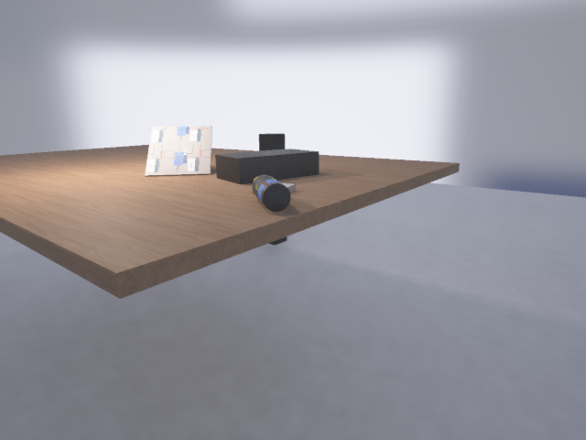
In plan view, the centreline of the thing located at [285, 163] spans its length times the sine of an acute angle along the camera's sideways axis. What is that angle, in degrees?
55°

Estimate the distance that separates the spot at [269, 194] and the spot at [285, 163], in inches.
14.2 inches

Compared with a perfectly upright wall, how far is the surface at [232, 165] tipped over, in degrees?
0°

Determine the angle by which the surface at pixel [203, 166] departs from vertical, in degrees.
46°

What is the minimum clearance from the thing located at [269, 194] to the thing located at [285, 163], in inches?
5.5 inches

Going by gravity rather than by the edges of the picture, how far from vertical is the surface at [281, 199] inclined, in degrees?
0°

